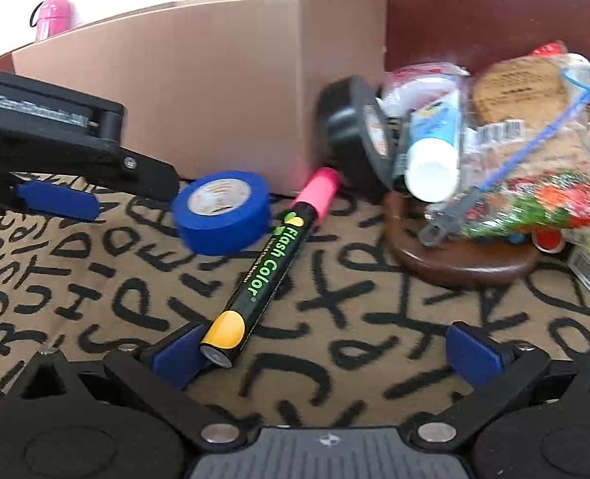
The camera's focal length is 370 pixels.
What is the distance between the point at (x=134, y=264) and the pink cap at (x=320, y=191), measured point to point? Roughly 4.5 inches.
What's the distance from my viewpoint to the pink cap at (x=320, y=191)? Maybe 8.3 inches.
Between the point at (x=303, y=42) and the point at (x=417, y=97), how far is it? Just about 6.9 inches.
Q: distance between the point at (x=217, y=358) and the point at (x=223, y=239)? About 2.8 inches, straight-line.
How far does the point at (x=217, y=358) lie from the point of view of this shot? About 5.5 inches from the camera.
